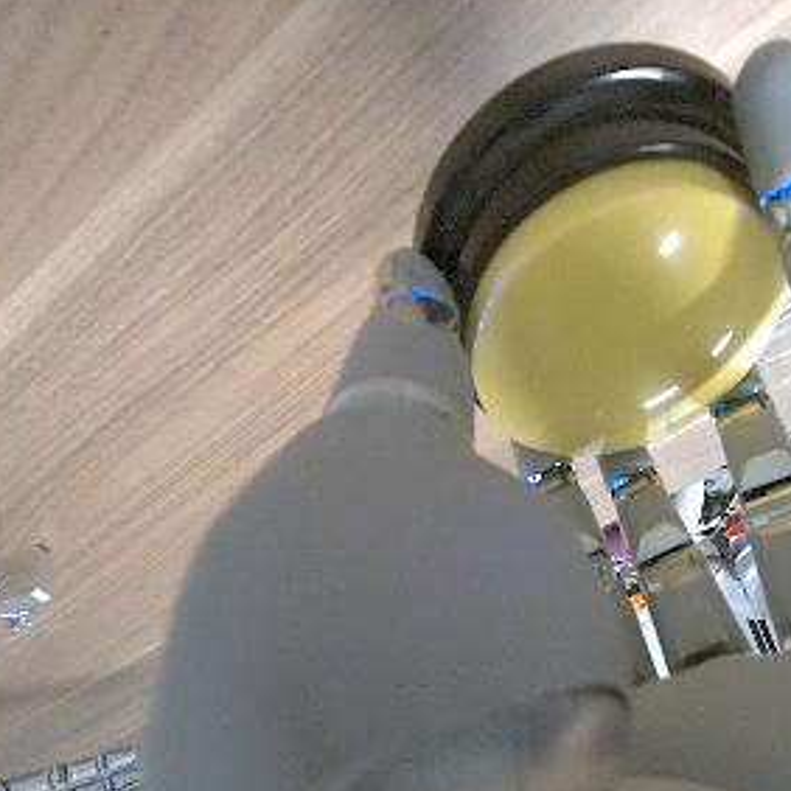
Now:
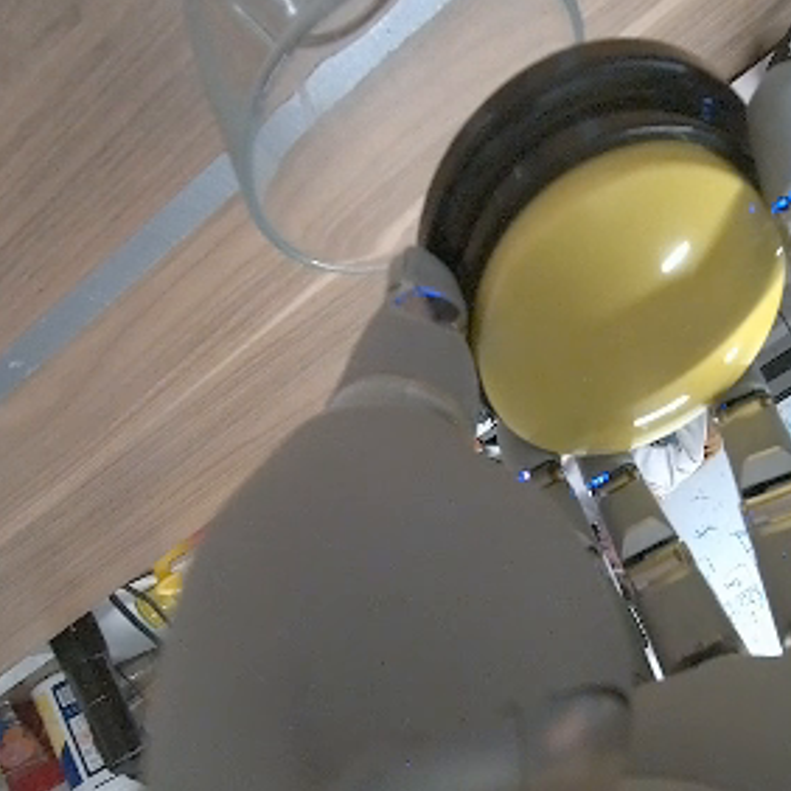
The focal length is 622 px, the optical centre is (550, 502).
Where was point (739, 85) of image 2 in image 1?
out of view
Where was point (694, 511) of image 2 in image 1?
out of view
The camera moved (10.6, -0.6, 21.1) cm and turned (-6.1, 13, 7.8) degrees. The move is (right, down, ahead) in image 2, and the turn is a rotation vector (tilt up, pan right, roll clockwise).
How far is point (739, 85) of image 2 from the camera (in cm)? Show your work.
In image 1: out of view, so can't triangulate
Estimated depth ~ 41.0 cm
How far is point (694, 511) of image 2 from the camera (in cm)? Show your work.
In image 1: out of view, so can't triangulate
Estimated depth ~ 193.7 cm
